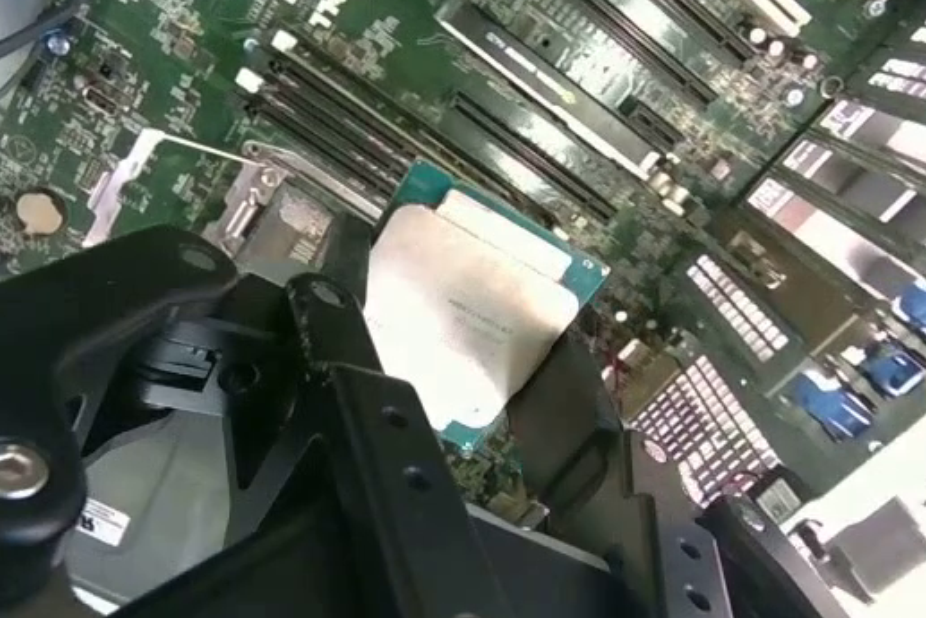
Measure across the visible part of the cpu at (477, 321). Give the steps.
Actual size ≈ 4.2 cm
Opposite edges: (370, 254), (541, 361)
Apparent size = √((541 − 370)² + (361 − 254)²) = 202 px
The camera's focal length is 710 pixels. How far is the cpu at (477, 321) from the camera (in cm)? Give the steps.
Distance from the camera = focal length × actual size ÷ apparent size = 710 × 4.2 ÷ 202 = 14.8 cm
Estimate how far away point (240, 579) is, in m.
0.067
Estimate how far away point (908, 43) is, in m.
0.276
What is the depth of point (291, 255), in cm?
33.3
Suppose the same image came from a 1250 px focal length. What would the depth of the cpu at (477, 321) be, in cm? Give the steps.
Distance from the camera = focal length × actual size ÷ apparent size = 1250 × 4.2 ÷ 202 = 26.0 cm
